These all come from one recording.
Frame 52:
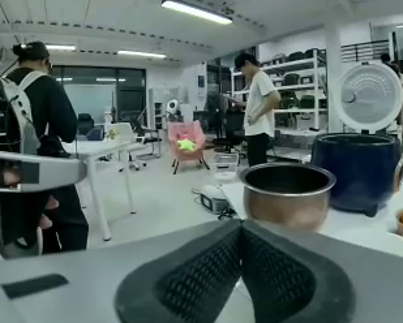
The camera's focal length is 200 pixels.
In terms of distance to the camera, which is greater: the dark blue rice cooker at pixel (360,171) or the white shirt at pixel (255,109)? The white shirt
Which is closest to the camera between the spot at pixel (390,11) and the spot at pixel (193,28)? The spot at pixel (390,11)
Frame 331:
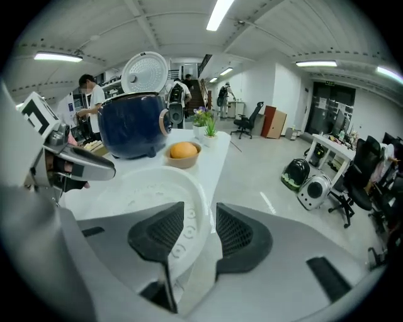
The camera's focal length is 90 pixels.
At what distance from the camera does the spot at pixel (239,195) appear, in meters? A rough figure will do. 1.0 metres
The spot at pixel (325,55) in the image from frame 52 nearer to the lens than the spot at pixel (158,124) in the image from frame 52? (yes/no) Yes
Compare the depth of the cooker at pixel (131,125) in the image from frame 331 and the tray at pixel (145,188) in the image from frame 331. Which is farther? The cooker
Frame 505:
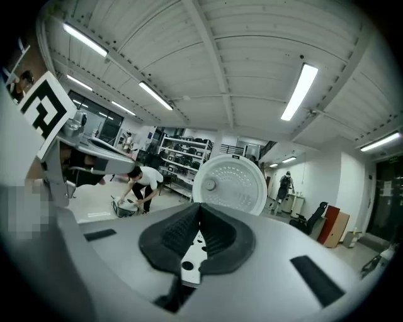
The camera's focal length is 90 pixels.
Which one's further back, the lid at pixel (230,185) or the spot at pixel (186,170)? The spot at pixel (186,170)
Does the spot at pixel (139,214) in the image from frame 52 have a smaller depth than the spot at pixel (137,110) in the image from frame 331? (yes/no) No
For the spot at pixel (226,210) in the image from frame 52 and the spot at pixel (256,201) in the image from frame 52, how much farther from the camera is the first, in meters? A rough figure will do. 1.6 metres
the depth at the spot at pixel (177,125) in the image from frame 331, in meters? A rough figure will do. 2.3 metres
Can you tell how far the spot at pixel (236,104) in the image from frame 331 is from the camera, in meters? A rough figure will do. 3.5 metres
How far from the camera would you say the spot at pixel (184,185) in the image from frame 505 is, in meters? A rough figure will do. 3.5 metres
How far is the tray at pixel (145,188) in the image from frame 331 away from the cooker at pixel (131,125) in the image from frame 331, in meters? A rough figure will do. 0.2 metres
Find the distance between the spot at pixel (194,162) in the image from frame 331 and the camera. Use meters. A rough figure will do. 0.3 metres
